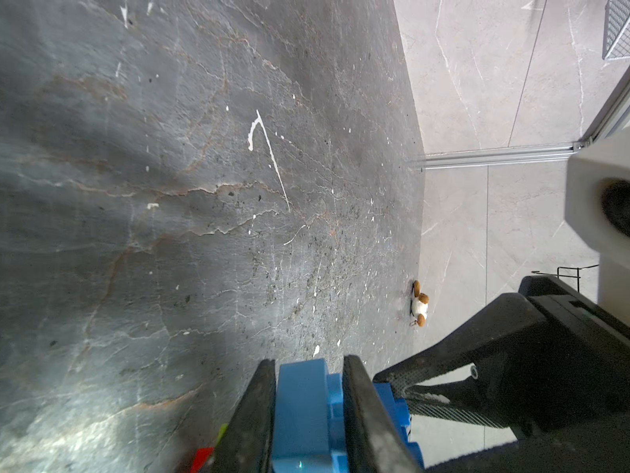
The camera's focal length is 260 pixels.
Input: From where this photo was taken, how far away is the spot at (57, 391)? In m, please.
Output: approx. 0.087 metres
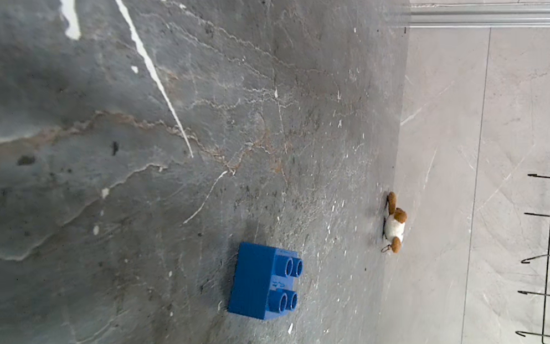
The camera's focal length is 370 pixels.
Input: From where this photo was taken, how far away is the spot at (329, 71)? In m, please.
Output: approx. 0.289 metres
